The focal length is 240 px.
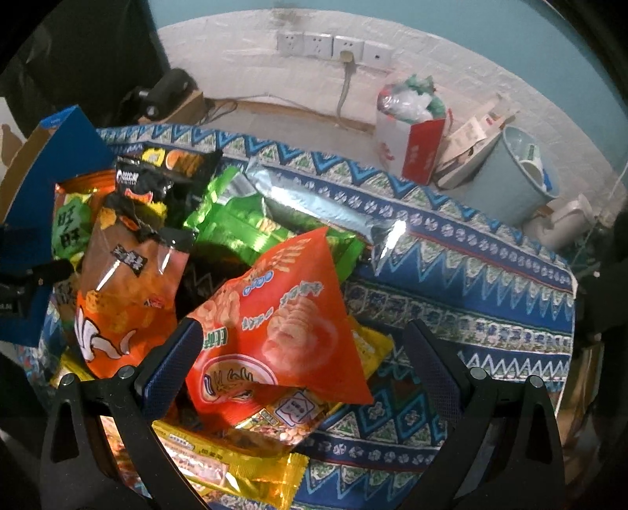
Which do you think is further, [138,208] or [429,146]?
[429,146]

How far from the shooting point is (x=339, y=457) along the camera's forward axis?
0.144 m

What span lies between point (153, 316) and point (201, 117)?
0.950m

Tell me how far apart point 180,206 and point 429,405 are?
0.261 meters

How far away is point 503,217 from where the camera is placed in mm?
523

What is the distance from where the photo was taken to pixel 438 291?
186mm

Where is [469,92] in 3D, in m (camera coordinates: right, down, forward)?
(0.460, -0.450, 0.443)

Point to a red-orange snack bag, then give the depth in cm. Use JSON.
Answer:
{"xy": [283, 314], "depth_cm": 11.1}

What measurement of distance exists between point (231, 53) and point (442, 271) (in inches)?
34.67

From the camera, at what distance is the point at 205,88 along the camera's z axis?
0.752m

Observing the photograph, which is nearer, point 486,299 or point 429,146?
point 486,299

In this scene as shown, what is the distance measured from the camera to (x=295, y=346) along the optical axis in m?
0.105

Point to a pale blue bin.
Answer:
(514, 176)

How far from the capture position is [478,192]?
570 millimetres

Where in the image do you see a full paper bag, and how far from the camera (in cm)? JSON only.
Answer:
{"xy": [412, 133], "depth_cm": 44.7}

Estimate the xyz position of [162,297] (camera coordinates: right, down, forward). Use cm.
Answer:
(-8.7, 2.7, 13.0)

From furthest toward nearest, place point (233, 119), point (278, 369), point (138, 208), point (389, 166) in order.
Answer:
1. point (233, 119)
2. point (389, 166)
3. point (138, 208)
4. point (278, 369)

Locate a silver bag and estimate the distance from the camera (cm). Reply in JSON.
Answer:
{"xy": [314, 204], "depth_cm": 18.4}

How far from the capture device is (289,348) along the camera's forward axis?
10.5 centimetres

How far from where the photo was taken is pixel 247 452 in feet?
0.337

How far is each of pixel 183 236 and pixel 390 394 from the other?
0.625ft
